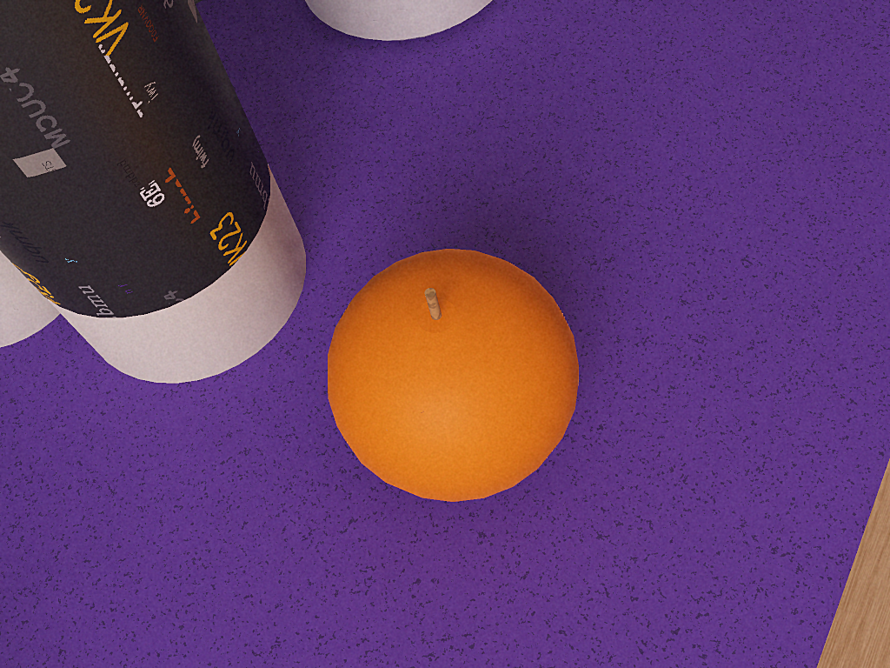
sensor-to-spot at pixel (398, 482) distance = 23.0 cm
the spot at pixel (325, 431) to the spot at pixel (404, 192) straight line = 8.9 cm
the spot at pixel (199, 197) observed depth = 23.4 cm
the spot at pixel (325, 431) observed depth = 27.4 cm
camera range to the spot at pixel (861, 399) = 25.7 cm
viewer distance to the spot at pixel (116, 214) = 22.0 cm
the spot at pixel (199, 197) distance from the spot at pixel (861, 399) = 18.5 cm
